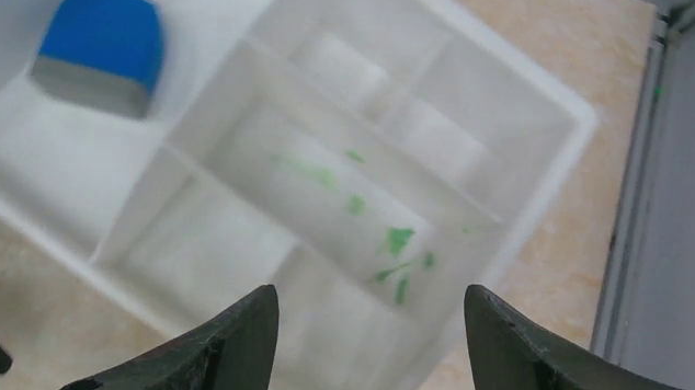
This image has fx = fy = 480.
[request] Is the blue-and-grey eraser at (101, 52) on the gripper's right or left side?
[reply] Left
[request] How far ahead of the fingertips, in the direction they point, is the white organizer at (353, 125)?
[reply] Approximately 8.2 centimeters
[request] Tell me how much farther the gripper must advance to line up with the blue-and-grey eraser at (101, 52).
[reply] Approximately 10.9 centimeters
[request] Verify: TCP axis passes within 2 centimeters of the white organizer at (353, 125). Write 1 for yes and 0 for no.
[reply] 1
